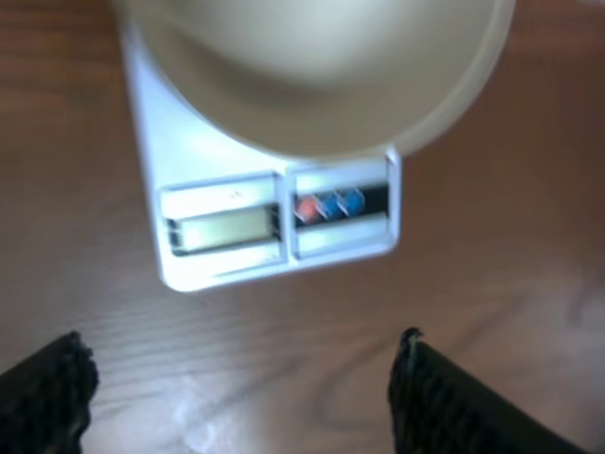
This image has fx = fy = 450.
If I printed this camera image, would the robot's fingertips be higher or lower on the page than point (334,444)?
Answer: Higher.
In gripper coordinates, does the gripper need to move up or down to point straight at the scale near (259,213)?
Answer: Down.
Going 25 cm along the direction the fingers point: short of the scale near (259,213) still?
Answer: Nope.
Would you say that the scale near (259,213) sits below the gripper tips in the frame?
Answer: Nope.
